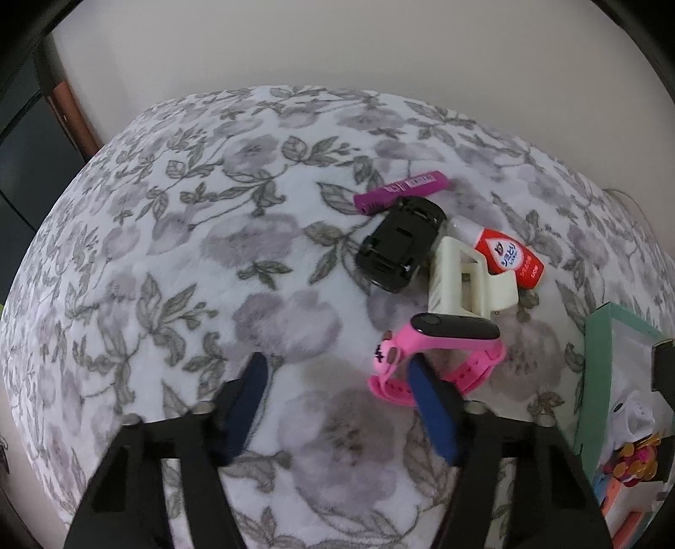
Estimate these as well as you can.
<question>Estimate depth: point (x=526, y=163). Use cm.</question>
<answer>21.1</answer>
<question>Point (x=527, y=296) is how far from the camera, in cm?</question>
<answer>14.8</answer>
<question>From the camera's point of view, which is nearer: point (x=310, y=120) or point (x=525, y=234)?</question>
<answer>point (x=525, y=234)</answer>
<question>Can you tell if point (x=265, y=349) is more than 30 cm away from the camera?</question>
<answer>no</answer>
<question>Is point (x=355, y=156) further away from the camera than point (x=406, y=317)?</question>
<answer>yes</answer>
